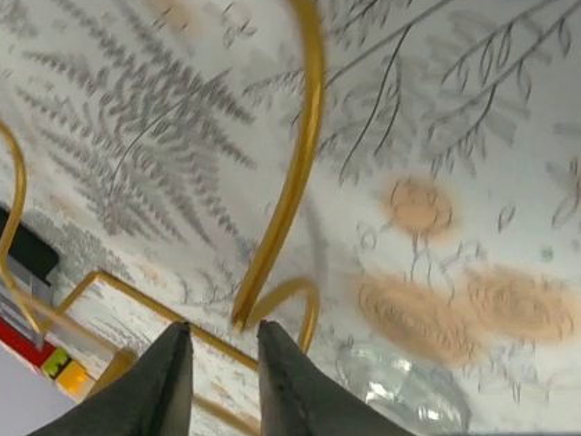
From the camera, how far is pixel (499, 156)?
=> About 0.131m.
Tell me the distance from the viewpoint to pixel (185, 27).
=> Maybe 0.153m.
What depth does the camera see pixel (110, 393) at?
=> I'd estimate 0.091m.
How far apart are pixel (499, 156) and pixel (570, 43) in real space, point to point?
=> That's roughly 0.030m.
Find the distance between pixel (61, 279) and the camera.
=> I'd say 0.419m.
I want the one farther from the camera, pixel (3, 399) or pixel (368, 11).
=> Pixel (3, 399), I'd say.
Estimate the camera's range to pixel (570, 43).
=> Estimated at 0.106m.
